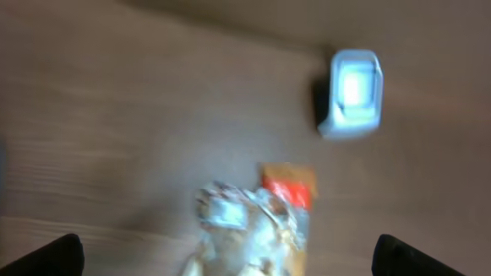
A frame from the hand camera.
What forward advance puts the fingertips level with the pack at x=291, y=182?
32.4 centimetres.
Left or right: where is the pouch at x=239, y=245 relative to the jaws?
Right.
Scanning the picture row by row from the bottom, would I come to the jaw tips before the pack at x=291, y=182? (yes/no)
Yes.
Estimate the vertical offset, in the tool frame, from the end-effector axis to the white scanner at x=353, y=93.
Down 3.8 centimetres.
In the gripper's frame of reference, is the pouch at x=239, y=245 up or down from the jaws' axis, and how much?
Down 25.8 centimetres.
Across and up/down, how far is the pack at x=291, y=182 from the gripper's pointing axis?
Right 11.4 centimetres; down 17.7 centimetres.
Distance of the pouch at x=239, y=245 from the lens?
44.4 centimetres.
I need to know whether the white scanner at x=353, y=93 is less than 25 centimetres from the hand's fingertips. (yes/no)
No.
